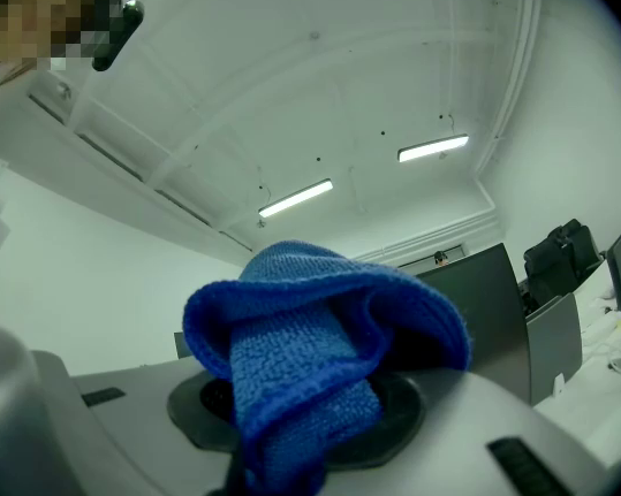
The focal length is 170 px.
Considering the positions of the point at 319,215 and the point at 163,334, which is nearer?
the point at 163,334

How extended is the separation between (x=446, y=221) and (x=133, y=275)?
4798 mm

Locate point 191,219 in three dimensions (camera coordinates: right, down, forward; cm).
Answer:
(-215.3, -55.0, 275.9)

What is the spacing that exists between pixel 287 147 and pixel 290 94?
75.6 cm

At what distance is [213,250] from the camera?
3122 millimetres

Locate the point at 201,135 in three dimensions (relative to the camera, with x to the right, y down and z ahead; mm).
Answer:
(-1321, -1423, 1715)

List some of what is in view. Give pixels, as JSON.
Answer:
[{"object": "blue cloth", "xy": [315, 344]}]

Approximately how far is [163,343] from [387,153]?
4.25 meters

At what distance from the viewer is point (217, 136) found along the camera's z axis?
1.91m

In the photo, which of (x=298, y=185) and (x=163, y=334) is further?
(x=298, y=185)

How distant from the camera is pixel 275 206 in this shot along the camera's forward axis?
100.55 inches

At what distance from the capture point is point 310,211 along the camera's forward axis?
11.762ft

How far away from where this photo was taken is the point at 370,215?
344.6cm

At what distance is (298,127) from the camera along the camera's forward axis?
2.10 meters

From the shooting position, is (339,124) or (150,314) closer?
(150,314)

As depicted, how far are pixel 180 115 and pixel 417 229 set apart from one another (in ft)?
13.24

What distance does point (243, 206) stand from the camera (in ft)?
9.88

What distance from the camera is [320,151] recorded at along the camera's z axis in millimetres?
2506
